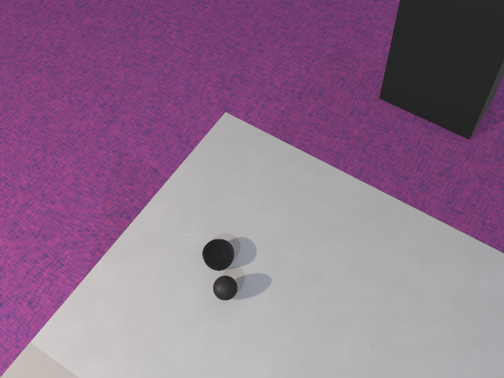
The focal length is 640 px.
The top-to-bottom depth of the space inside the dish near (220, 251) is 2 cm.
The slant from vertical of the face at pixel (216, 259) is 90°.
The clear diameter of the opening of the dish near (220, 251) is 5 cm.
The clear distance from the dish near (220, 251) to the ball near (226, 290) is 2 cm.
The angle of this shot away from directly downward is 32°.
